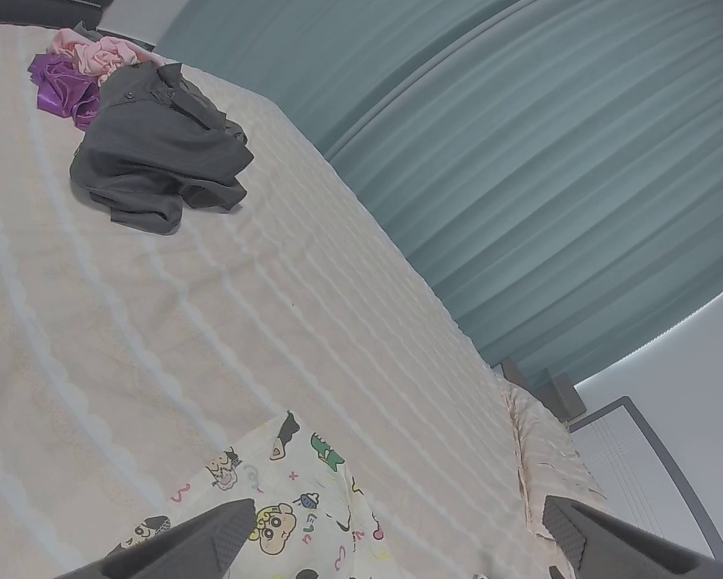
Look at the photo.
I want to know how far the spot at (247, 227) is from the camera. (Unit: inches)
~19.6 in
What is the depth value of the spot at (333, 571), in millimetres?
~183 mm
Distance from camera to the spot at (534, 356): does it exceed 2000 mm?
No
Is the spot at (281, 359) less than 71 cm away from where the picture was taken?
Yes
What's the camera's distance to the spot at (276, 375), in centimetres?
~34.5 cm
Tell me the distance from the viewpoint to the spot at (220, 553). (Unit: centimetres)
~6.4 cm
